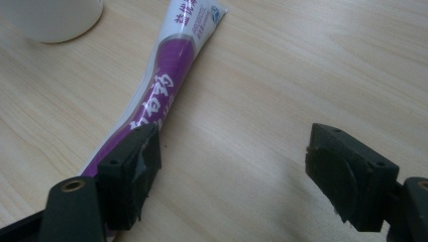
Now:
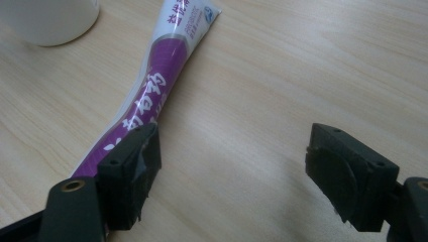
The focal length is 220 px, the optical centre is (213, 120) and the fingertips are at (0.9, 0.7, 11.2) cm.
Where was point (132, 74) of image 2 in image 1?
[137, 74]
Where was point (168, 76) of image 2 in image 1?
[175, 77]
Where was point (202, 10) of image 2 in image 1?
[209, 10]
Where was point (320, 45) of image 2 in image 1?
[328, 48]
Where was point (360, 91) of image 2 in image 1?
[368, 95]
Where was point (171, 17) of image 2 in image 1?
[178, 17]
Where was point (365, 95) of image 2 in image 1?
[374, 98]
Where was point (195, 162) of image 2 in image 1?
[201, 165]
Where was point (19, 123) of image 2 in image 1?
[22, 122]
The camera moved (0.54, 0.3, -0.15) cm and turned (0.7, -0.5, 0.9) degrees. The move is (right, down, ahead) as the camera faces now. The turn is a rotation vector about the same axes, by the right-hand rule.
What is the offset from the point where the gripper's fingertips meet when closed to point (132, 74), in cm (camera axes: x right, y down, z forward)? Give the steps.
Same point in image 1: (137, 74)
Lens distortion: small
Corrected for the turn = (137, 74) rotated by (-0.7, 0.5, -0.9) degrees = (139, 78)
Parallax in x = 139 - 132 = 7 px, too small to triangulate
Depth: about 16.3 cm
Right of the camera = (x - centre x) * depth / focal length = (132 - 213) * 16.3 / 220 = -6.0 cm
Down from the camera = (y - centre y) * depth / focal length = (74 - 120) * 16.3 / 220 = -3.4 cm
From the fingertips = (right, down, depth) - fingertips = (-6.0, -3.4, 16.3) - (0.9, 0.7, 11.2) = (-6.9, -4.1, 5.1) cm
Would closing now pinch that exact spot? no
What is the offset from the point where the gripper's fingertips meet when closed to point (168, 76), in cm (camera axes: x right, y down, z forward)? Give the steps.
Same point in image 1: (175, 77)
Lens distortion: small
Corrected for the turn = (175, 77) rotated by (-0.7, 0.5, -0.9) degrees = (176, 80)
Parallax in x = 176 - 168 = 8 px, too small to triangulate
Depth: about 12.3 cm
Right of the camera = (x - centre x) * depth / focal length = (168 - 213) * 12.3 / 220 = -2.5 cm
Down from the camera = (y - centre y) * depth / focal length = (76 - 120) * 12.3 / 220 = -2.5 cm
From the fingertips = (right, down, depth) - fingertips = (-2.5, -2.5, 12.3) - (0.9, 0.7, 11.2) = (-3.4, -3.2, 1.1) cm
Would closing now pinch that exact spot? no
